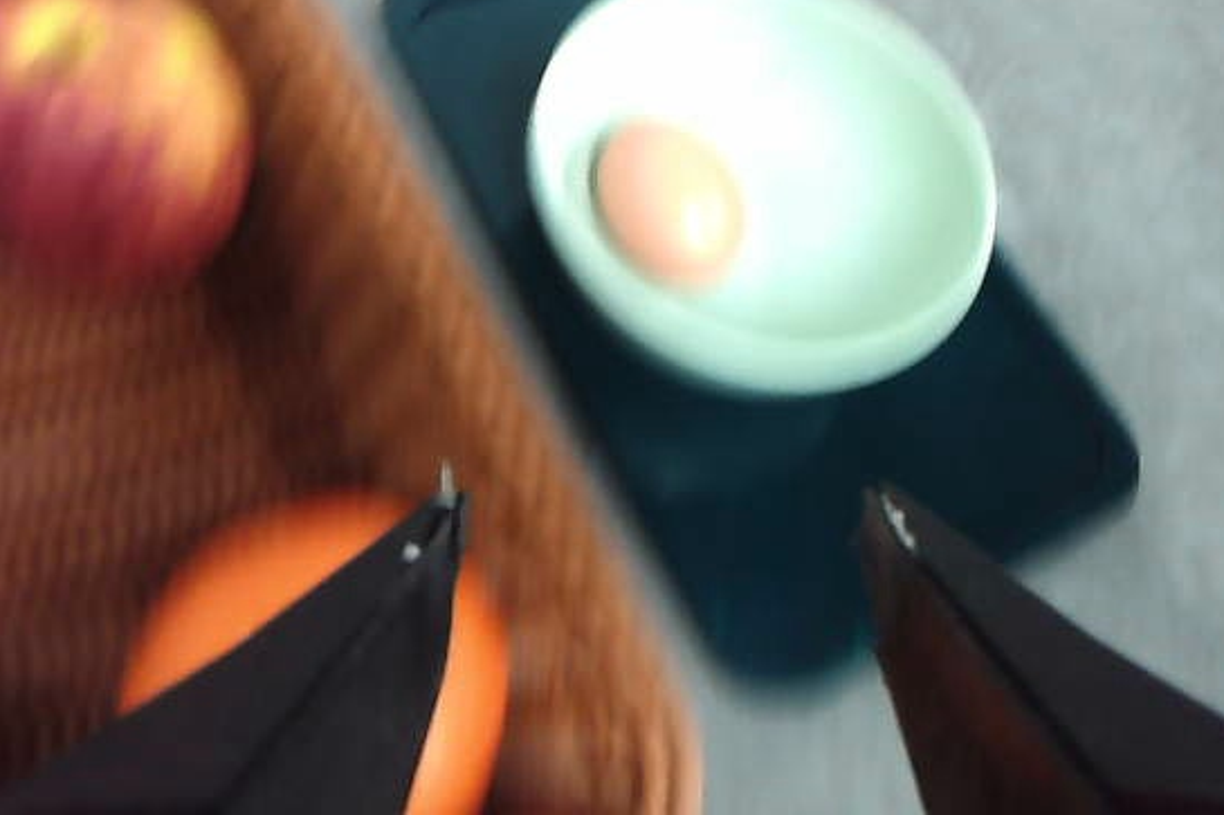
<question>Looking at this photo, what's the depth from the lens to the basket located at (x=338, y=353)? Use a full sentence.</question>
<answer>Relative to the camera, the basket located at (x=338, y=353) sits at a depth of 27.5 centimetres.</answer>
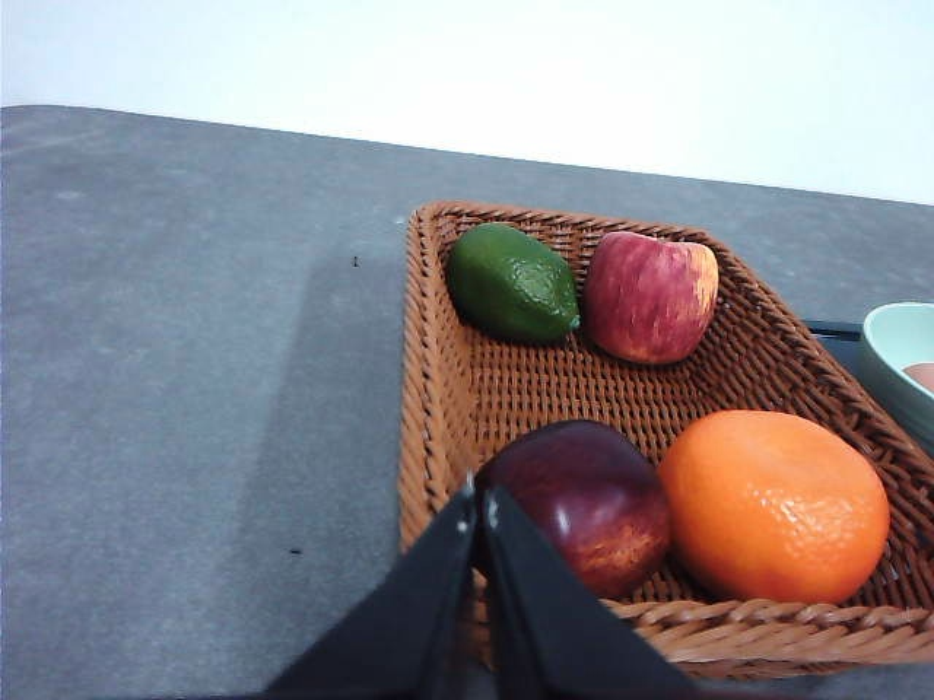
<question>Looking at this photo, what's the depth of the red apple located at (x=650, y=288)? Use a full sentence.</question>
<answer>Relative to the camera, the red apple located at (x=650, y=288) sits at a depth of 33.7 centimetres.</answer>
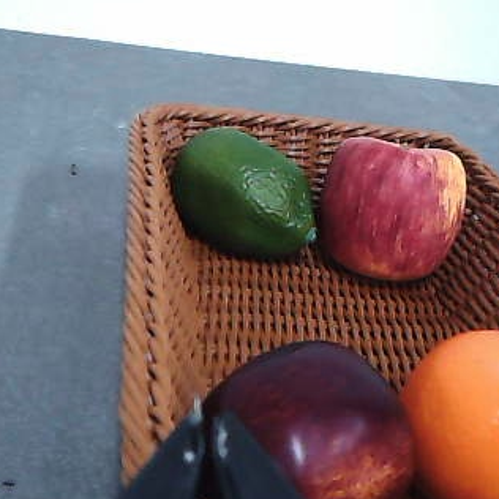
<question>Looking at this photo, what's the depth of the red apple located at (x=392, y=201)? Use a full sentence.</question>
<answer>Relative to the camera, the red apple located at (x=392, y=201) sits at a depth of 33.7 centimetres.</answer>
